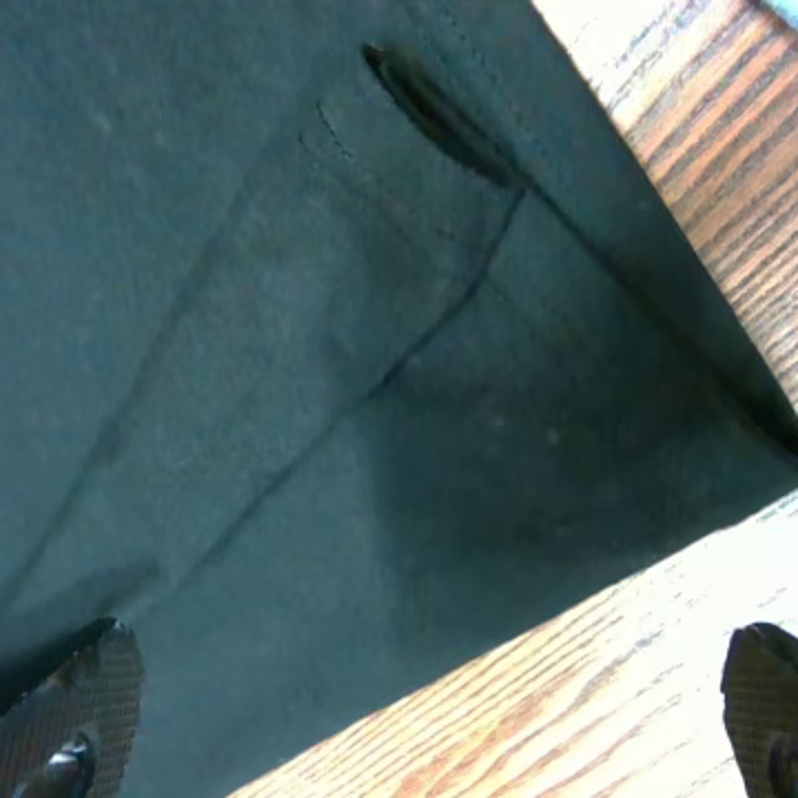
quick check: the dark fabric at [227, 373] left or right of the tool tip left
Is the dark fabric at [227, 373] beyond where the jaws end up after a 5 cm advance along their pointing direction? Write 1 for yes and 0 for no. 1
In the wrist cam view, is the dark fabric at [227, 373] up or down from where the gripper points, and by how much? up by 0.6 cm
